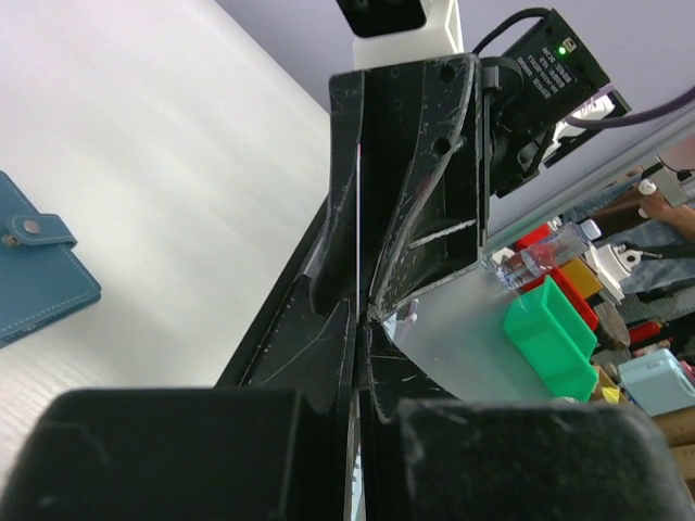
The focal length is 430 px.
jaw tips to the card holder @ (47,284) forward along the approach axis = 7 centimeters.
